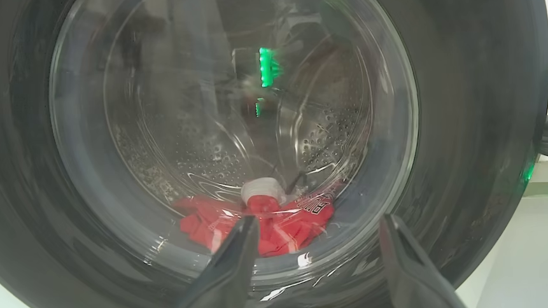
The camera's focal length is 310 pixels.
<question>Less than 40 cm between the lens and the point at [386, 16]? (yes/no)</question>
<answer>Yes.</answer>
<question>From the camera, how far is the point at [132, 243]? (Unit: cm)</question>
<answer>31.2 cm.</answer>
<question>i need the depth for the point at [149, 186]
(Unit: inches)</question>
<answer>14.1 in.</answer>
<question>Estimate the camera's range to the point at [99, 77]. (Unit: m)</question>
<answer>0.284 m.</answer>
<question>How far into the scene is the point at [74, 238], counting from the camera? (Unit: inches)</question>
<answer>11.0 in.</answer>
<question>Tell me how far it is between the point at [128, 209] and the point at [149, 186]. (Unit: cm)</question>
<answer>4.8 cm.</answer>
